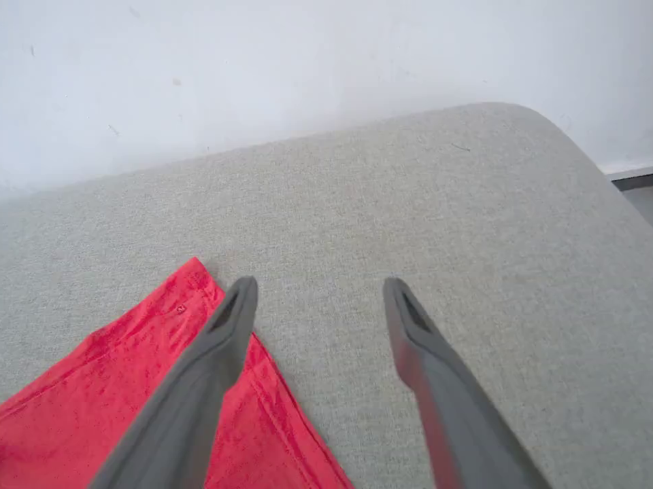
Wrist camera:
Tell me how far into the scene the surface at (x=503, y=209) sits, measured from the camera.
The distance from the camera to the surface at (x=503, y=209) is 0.297 m.
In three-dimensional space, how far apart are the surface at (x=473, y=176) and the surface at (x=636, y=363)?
Going straight from the surface at (x=473, y=176) to the surface at (x=636, y=363) covers 0.193 m.
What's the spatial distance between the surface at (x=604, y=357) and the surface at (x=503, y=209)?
Measured in 3D, the distance from the surface at (x=604, y=357) to the surface at (x=503, y=209) is 0.135 m.
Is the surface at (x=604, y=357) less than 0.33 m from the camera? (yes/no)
yes
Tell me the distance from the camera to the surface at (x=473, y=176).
The camera is separated from the surface at (x=473, y=176) by 0.328 m.
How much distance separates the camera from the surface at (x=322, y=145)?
The photo places the surface at (x=322, y=145) at a depth of 0.394 m.
